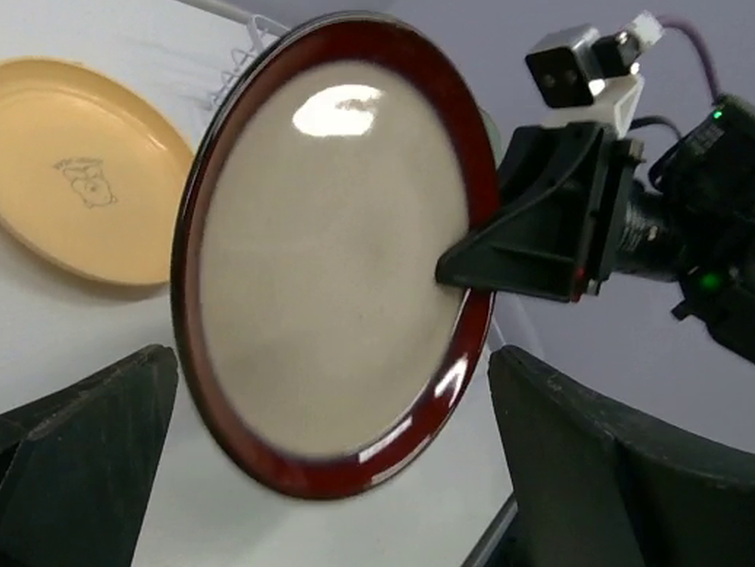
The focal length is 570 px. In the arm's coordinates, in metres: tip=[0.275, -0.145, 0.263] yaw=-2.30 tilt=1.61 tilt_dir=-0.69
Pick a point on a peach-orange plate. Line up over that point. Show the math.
Peach-orange plate: at (76, 163)
Spot straight below the gripper: (206, 429)
Gap right in the image ≈ -0.054 m
Gap up in the image ≈ 0.276 m
Image right, in the arm's axes = (cos(yaw), sin(yaw)) = (cos(-2.30), sin(-2.30)) = (-0.666, -0.746)
Image up, in the arm's axes = (-sin(yaw), cos(yaw)) = (0.746, -0.666)
Move = gap right · image right + gap up · image up = -0.054 · (-0.666, -0.746) + 0.276 · (0.746, -0.666) = (0.242, -0.144) m
Target = tip + move = (0.275, -0.145) + (0.242, -0.144) = (0.517, -0.289) m
Distance to move = √(0.242² + (-0.144)²) = 0.282 m
Lined up already (within 0.02 m)? 0.282 ≥ 0.02, so no
